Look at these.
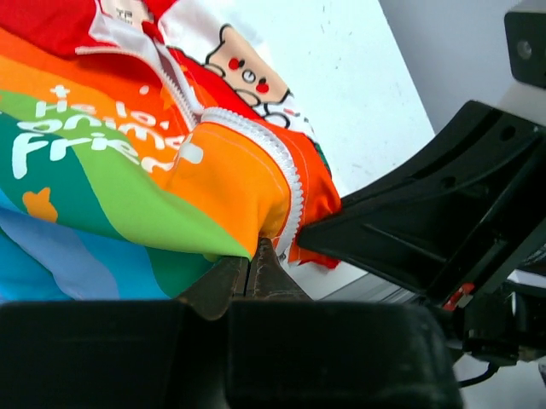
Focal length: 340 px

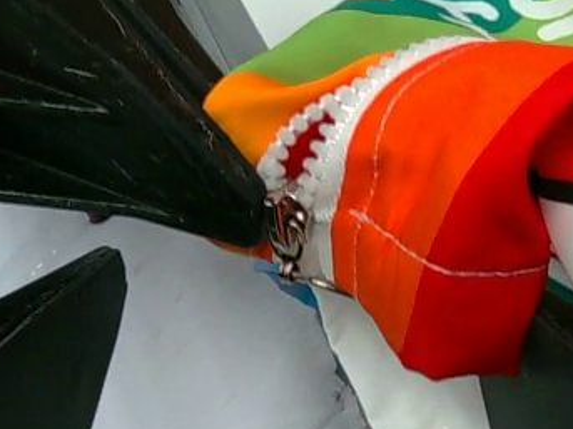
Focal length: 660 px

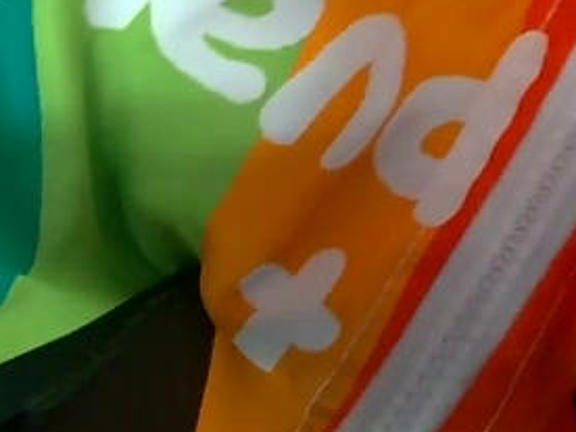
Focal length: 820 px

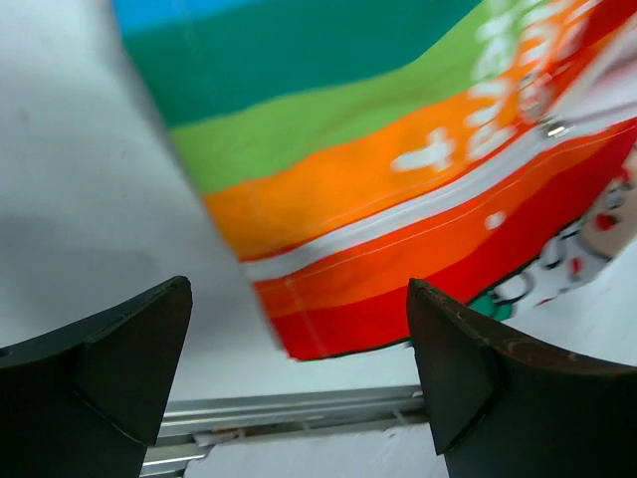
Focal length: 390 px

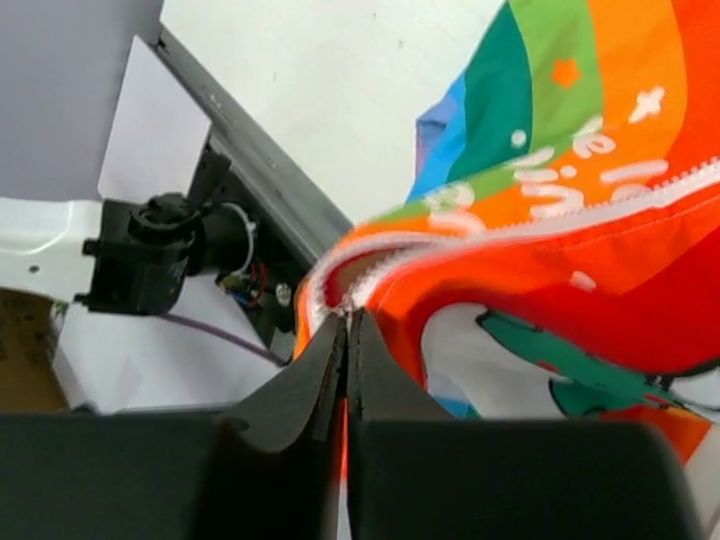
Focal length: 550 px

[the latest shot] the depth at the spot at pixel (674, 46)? Around 245 mm.
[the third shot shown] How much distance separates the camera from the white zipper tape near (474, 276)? Around 124 mm.
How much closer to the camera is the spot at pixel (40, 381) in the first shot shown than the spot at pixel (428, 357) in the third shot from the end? 100 mm.
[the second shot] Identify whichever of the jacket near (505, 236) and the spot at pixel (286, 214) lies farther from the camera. The spot at pixel (286, 214).
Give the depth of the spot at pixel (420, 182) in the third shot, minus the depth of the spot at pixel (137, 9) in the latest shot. -490 mm.
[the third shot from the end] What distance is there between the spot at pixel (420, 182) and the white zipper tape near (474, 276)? Around 17 mm.
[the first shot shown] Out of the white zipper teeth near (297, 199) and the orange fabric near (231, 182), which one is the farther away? The white zipper teeth.
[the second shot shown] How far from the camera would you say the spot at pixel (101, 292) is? Around 138 mm.
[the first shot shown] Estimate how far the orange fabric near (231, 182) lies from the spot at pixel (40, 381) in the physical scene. Around 105 mm.
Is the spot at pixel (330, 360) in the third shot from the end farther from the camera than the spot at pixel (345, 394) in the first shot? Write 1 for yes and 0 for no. 1
